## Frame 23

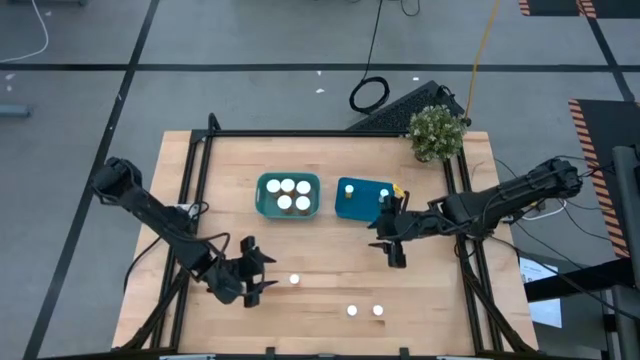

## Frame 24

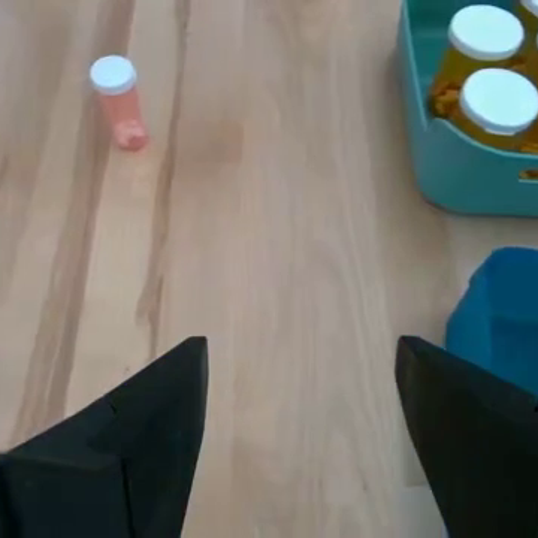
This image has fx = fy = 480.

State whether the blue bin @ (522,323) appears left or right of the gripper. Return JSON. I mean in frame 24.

{"value": "right"}

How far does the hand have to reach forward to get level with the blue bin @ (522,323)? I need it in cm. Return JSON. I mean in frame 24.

{"value_cm": 16.8}

